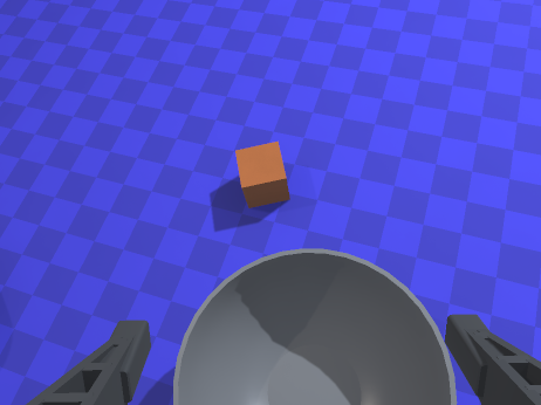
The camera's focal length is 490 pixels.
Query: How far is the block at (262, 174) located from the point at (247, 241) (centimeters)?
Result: 5.7 centimetres
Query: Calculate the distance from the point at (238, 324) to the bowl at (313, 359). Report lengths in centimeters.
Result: 5.9 centimetres
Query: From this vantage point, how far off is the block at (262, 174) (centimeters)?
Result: 38.4 centimetres
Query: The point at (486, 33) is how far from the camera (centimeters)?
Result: 46.8 centimetres
